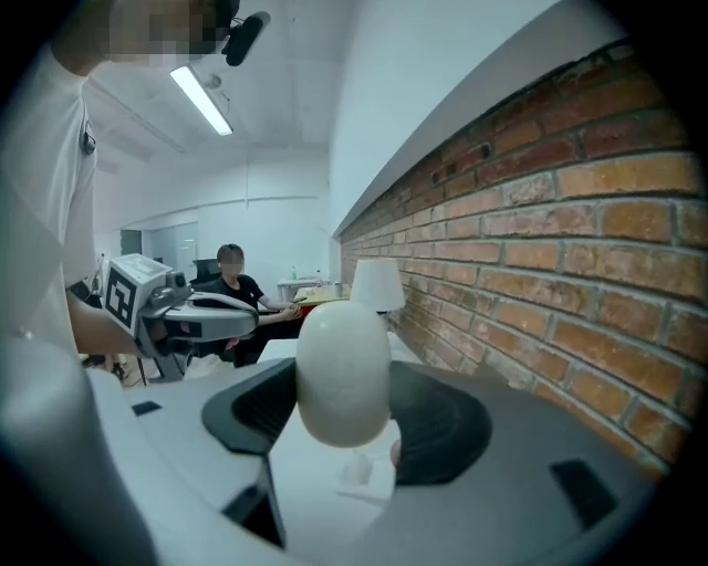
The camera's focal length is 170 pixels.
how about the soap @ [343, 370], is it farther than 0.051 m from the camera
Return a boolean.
true
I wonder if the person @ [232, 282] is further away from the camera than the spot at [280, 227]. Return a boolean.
false
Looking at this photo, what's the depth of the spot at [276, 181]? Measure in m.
Roughly 2.17 m.
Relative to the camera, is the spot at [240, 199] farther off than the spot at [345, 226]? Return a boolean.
true
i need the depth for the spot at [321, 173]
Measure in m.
Depth: 2.30 m.
